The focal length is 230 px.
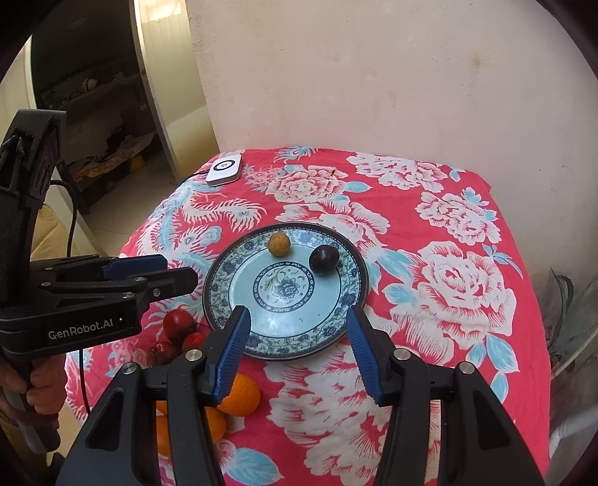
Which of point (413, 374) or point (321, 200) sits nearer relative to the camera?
point (413, 374)

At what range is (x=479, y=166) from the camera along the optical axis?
0.315 meters

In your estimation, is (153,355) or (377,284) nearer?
(153,355)

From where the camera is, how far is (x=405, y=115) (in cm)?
31.4

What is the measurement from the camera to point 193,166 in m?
1.446

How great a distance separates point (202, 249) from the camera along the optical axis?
0.852 feet

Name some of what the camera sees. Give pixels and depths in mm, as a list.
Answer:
- yellow-brown fruit [279, 244]: 222 mm
- dark purple fruit [323, 261]: 197 mm
- blue-and-white patterned plate [239, 258]: 234 mm

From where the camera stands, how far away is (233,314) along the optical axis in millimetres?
107

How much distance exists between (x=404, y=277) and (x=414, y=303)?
0.099 ft

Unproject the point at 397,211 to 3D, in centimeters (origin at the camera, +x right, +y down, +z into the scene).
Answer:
(12.4, -5.2, 27.0)

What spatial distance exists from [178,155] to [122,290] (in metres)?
1.554

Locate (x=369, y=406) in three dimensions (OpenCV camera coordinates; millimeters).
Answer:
(49, 108, 129)

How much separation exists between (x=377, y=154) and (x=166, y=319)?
0.414 metres

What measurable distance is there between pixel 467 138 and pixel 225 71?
0.471m

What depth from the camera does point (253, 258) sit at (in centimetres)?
23.4

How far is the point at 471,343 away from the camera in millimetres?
143

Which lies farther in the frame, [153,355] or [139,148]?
[139,148]

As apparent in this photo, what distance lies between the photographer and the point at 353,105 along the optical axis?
0.333m
